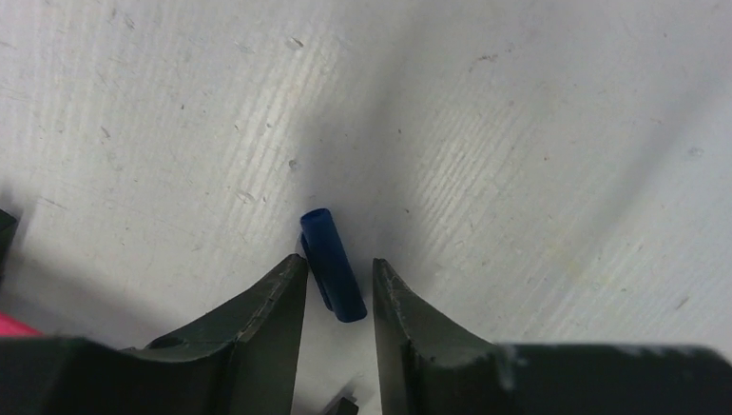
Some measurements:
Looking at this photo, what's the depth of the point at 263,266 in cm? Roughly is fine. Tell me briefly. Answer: The point at 263,266 lies at roughly 15cm from the camera.
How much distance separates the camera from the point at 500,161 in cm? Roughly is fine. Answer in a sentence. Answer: The point at 500,161 has a depth from the camera of 14cm.
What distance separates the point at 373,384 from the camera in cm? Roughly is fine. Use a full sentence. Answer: The camera's distance to the point at 373,384 comes out to 17cm.
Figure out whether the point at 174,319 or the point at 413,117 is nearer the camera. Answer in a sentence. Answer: Of the point at 174,319 and the point at 413,117, the one nearer the lens is the point at 413,117.
